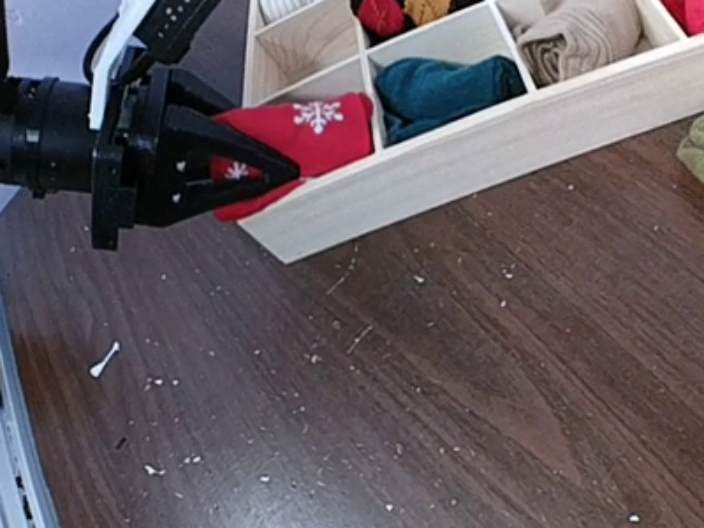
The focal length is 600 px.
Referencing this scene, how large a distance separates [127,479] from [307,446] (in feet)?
0.433

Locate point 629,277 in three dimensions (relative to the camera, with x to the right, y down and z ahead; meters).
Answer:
(0.128, 0.005, 0.257)

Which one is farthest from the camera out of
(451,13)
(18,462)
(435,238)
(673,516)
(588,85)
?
(18,462)

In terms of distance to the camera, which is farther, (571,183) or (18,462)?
(18,462)

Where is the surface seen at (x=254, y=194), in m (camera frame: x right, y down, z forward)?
(-0.052, -0.037, 0.314)

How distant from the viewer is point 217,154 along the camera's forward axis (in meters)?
0.286

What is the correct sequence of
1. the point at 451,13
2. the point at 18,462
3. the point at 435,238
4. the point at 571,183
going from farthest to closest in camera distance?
the point at 18,462
the point at 451,13
the point at 435,238
the point at 571,183

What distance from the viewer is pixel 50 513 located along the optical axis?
1.174ft

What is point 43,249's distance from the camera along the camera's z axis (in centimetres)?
52.5

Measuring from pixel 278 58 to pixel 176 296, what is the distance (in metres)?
0.179

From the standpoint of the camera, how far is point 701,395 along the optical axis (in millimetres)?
216

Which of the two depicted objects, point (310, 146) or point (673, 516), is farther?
point (310, 146)

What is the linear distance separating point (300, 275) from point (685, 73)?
0.239 metres

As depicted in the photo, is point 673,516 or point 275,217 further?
point 275,217

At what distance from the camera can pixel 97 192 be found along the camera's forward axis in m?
0.256

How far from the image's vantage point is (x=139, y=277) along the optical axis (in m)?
0.426

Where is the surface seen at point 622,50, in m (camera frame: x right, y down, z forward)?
(0.148, -0.119, 0.294)

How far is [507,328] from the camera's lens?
274 millimetres

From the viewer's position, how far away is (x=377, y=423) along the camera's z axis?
281mm

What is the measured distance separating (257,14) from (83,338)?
27.6 centimetres

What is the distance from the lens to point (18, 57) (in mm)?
576

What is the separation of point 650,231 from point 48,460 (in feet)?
1.358

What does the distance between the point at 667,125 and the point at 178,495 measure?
0.339 m
